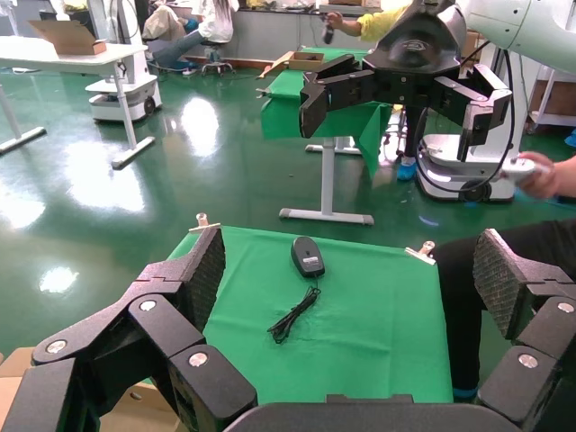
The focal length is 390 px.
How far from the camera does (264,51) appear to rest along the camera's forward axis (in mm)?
4799

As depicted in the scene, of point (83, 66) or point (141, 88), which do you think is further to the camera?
point (141, 88)

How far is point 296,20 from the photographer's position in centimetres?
453.1

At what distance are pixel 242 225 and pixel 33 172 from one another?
1.507 metres

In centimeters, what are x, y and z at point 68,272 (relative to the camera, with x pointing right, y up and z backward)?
(-98.6, -25.6, -186.5)

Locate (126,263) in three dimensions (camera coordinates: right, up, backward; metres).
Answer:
(-0.749, -0.222, -1.907)

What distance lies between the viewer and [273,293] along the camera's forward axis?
0.777 m

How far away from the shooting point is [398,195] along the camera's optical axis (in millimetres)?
2437

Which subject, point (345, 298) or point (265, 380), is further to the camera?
point (345, 298)

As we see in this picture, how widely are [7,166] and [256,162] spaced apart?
162.0 cm

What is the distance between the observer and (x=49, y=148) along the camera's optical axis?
298.2 centimetres

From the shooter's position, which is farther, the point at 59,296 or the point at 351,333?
the point at 59,296

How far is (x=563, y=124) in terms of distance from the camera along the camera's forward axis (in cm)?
330.2

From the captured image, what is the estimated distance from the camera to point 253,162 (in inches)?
110.84

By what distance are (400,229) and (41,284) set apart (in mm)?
1736

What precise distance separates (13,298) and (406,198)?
2.053 meters

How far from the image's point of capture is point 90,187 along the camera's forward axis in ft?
8.243

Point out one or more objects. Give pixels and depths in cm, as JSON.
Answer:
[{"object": "mouse", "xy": [308, 256], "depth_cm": 84.7}]
